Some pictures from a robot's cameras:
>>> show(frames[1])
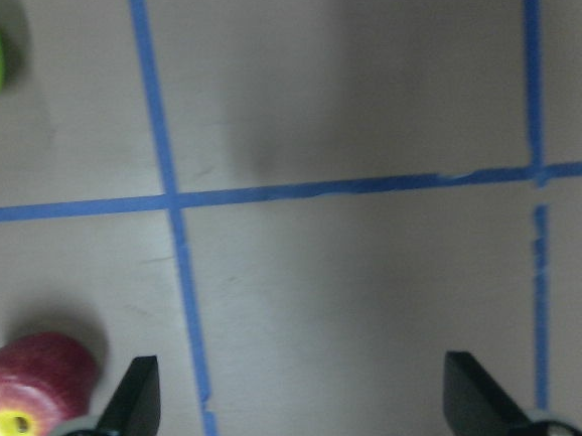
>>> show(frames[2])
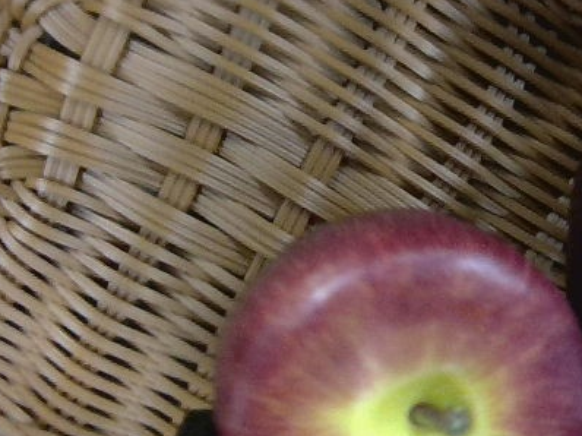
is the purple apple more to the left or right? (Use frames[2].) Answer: right
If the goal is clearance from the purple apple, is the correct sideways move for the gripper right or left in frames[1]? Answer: right
